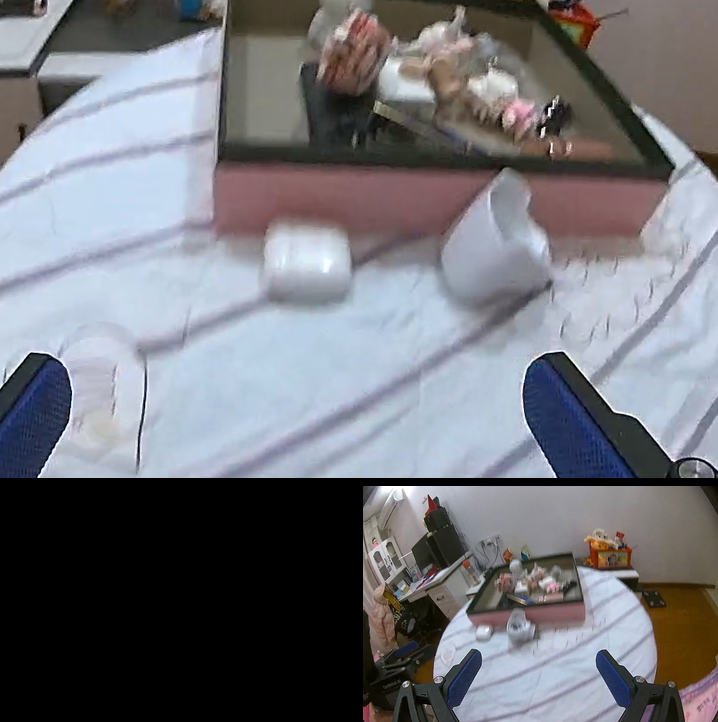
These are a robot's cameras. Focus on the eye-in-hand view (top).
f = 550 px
Edge to edge, the white earbud case at pixel (306, 259) spans 4.2 cm.
The distance separating the white earbud case at pixel (306, 259) and the tipped white mug at pixel (492, 243) is roughly 9.0 cm.
